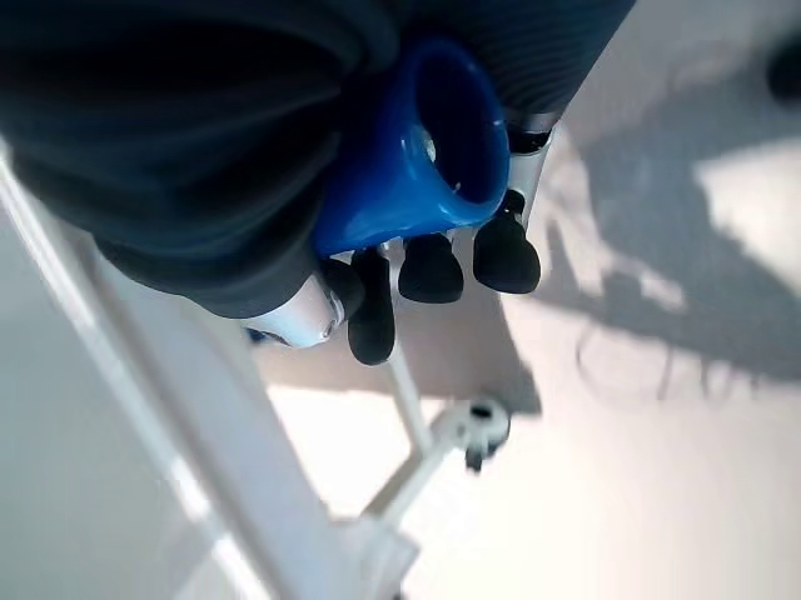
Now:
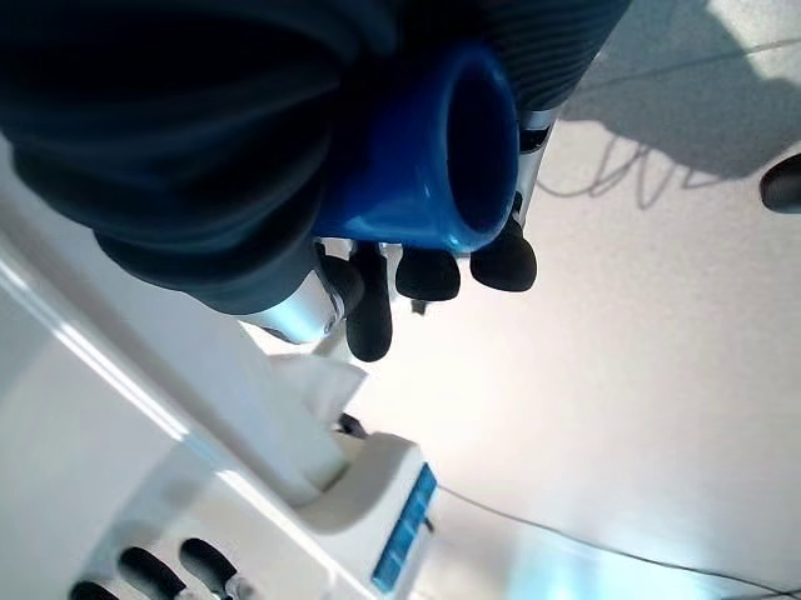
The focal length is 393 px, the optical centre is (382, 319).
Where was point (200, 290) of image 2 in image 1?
on the gripper
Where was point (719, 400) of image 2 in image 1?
out of view
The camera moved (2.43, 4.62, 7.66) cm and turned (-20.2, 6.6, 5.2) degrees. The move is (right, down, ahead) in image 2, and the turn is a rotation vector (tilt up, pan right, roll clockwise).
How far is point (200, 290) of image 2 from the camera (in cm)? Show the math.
Match in image 1: it moves with the camera, so can't triangulate
Depth by eye ≈ 7.0 cm
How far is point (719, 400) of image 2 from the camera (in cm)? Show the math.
Match in image 1: out of view, so can't triangulate
Depth by eye ≈ 66.2 cm
